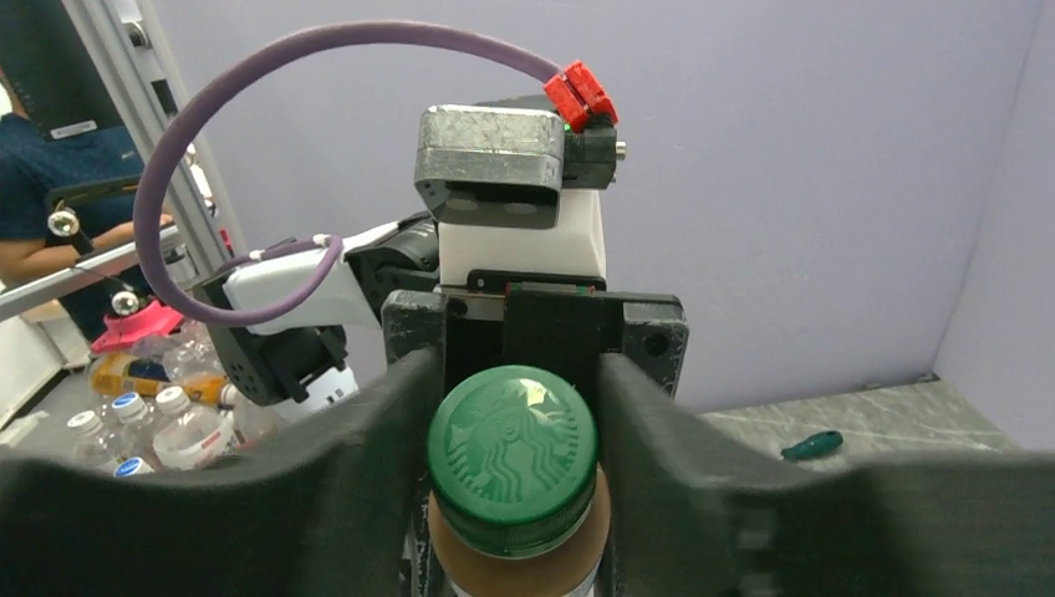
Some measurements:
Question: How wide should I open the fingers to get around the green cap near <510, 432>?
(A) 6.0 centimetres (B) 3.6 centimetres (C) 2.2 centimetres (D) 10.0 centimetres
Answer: (B)

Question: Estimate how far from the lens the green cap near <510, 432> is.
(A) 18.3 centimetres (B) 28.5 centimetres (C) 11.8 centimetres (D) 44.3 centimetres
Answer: (C)

